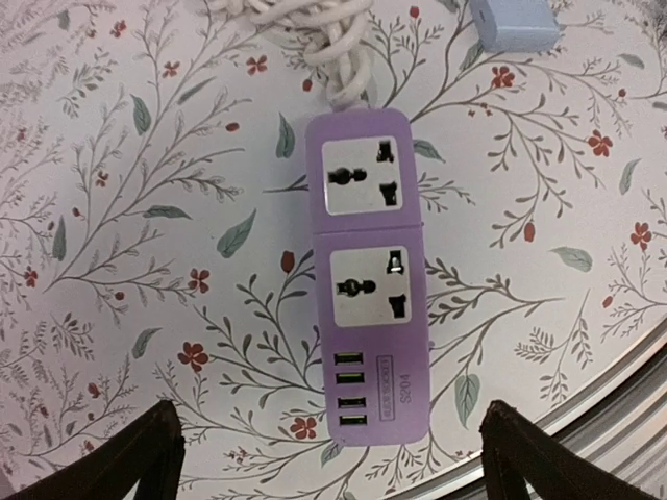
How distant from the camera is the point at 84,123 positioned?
209 millimetres

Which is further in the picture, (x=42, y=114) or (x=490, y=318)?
(x=42, y=114)

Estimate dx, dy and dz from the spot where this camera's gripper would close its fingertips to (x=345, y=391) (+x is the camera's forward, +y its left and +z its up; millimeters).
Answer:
(61, -7, -14)

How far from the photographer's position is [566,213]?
0.170m

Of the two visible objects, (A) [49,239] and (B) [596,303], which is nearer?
(B) [596,303]

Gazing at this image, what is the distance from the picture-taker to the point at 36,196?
0.703 feet

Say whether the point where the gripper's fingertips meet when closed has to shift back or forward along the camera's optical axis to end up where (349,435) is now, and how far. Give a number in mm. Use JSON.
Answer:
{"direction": "forward", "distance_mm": 60}

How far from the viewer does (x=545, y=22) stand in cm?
14.7

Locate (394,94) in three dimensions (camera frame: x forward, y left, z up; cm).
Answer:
(18.3, -3.6, 8.3)

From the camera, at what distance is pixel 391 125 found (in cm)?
15.3

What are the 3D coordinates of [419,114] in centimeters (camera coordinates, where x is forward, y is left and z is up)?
(18.1, -4.9, 7.1)

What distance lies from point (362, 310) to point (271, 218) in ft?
0.239

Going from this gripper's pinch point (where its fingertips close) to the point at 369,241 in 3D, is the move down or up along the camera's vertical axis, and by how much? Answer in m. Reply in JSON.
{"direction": "up", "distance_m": 0.054}

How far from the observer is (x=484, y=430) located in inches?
3.65

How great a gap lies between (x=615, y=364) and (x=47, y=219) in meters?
0.407

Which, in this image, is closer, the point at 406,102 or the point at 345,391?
the point at 345,391

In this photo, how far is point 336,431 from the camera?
15.3 centimetres

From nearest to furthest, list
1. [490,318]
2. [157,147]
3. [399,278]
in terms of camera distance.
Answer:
1. [399,278]
2. [490,318]
3. [157,147]

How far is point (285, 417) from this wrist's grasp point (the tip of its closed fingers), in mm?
108

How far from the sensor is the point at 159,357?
0.197 m

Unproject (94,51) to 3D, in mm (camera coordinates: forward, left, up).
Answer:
(211, 187, 153)

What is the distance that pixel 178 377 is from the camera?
0.195 m

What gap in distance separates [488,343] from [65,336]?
28.5 centimetres

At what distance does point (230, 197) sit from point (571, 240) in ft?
0.640

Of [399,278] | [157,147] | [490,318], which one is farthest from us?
[157,147]

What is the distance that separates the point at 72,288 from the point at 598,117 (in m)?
0.369

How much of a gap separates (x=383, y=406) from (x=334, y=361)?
31mm
